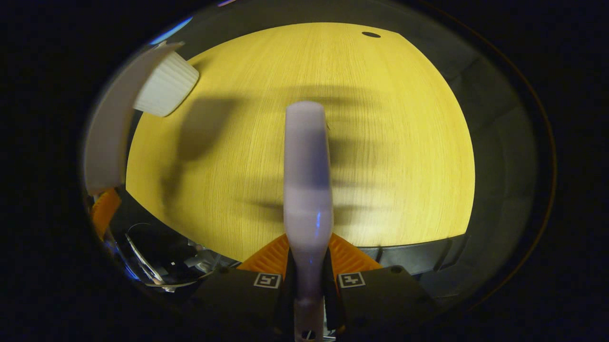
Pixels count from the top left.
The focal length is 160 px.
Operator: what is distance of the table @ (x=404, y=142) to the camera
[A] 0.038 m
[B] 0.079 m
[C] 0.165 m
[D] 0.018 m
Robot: [C]
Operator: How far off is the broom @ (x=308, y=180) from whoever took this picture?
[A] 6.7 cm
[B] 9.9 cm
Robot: [B]
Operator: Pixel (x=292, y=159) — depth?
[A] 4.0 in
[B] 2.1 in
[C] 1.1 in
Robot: [A]
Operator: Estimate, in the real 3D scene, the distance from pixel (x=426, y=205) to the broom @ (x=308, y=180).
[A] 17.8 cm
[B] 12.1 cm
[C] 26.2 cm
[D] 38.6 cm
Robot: [A]
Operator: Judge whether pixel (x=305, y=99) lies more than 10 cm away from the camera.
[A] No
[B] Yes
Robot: [B]
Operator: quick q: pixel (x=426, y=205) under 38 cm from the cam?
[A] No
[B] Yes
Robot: [B]
